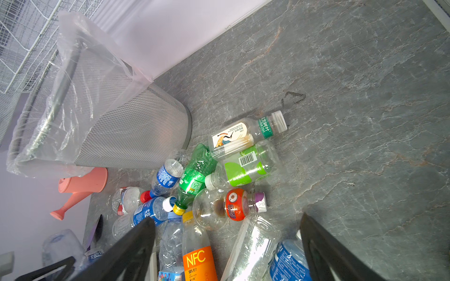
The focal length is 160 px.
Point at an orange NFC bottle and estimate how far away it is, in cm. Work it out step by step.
Location: (199, 265)
Opposite edges: (182, 248), (210, 245)
Apparent size = sqrt((210 - 182)**2 + (248 - 245)**2) = 28 px
Physical size ~ 5.6 cm
Depth = focal length * physical size / apparent size = 160 * 5.6 / 28 = 32.0 cm
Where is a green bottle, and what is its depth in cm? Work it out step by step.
Location: (200, 167)
Opposite edges: (182, 175), (205, 186)
Apparent size = sqrt((205 - 182)**2 + (186 - 175)**2) = 25 px
Physical size ~ 5.6 cm
Depth = focal length * physical size / apparent size = 160 * 5.6 / 25 = 35.8 cm
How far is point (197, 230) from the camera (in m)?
0.34
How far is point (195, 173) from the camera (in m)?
0.35
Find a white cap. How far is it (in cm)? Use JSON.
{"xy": [277, 115], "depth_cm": 30.4}
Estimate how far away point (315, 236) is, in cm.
7.7
